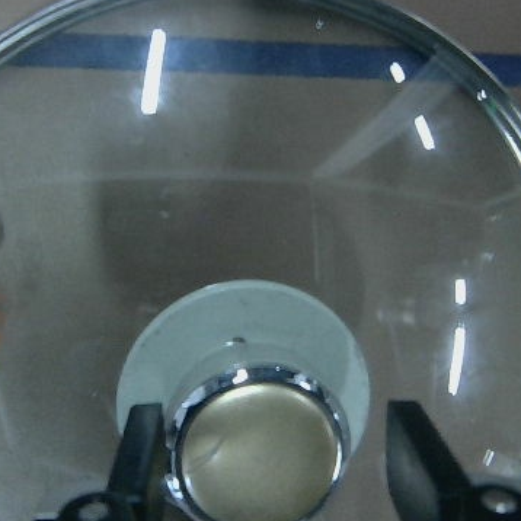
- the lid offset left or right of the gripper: 0.1 cm left.
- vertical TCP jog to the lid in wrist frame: 6.4 cm up.
